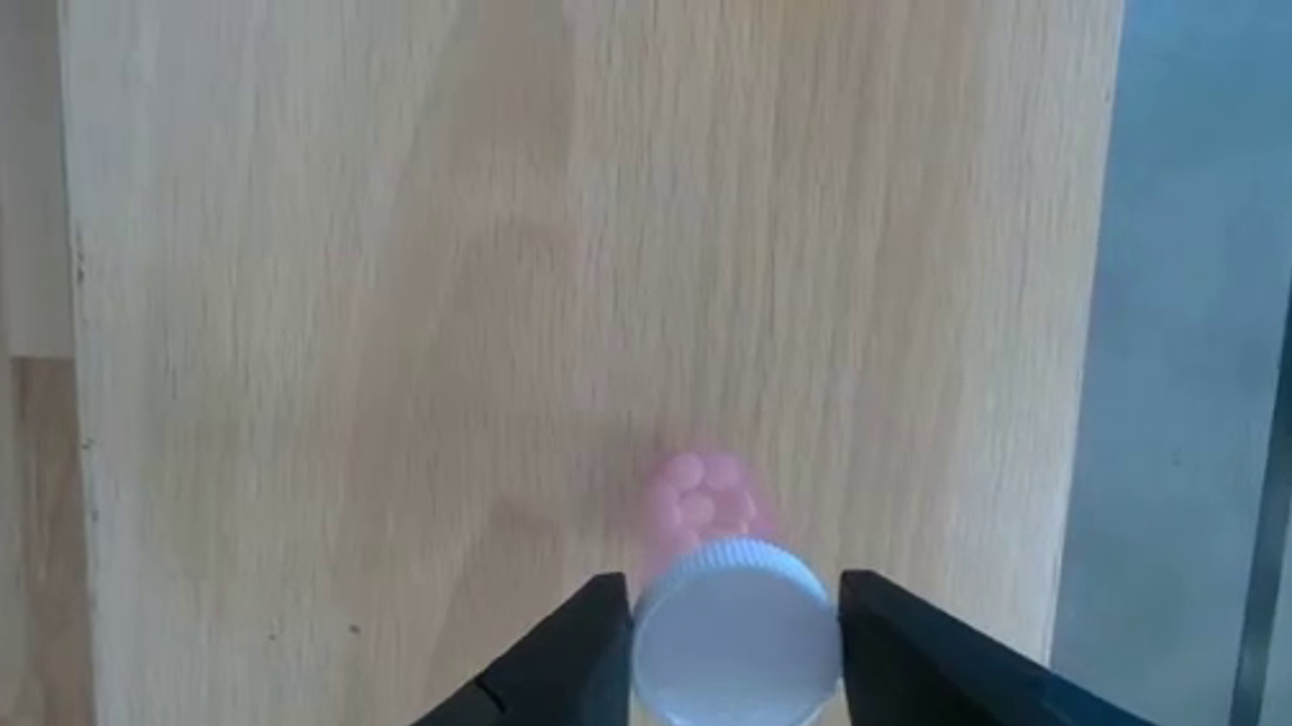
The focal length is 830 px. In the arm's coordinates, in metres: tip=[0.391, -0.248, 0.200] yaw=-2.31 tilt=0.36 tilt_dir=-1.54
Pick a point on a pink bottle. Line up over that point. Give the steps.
Pink bottle: pixel (713, 629)
Going straight down, the gripper lands at: (748, 603)
Gap right in the picture ≈ -0.006 m
Gap up in the picture ≈ 0.000 m
Picture right, in the arm's axes = (cos(yaw), sin(yaw)) = (cos(-2.31), sin(-2.31)) = (-0.674, -0.739)
Picture up, in the arm's axes = (-sin(yaw), cos(yaw)) = (0.739, -0.674)
Move = gap right * picture right + gap up * picture up = -0.006 * (-0.674, -0.739) + 0.000 * (0.739, -0.674) = (0.004, 0.004) m
Target = tip + move = (0.391, -0.248) + (0.004, 0.004) = (0.395, -0.244) m
Length of the move = sqrt(0.004^2 + 0.004^2) = 0.006 m
Lined up before the move (within 0.02 m)? 0.006 < 0.02, so yes
